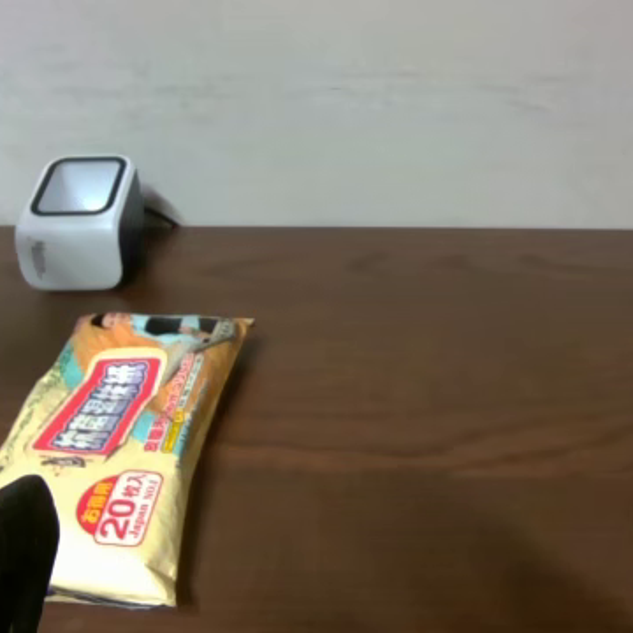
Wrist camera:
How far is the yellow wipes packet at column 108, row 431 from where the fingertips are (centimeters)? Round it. Estimated at 23 centimeters.
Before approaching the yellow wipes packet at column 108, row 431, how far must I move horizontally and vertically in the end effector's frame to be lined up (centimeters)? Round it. Move 12 centimeters to the left and 10 centimeters down.
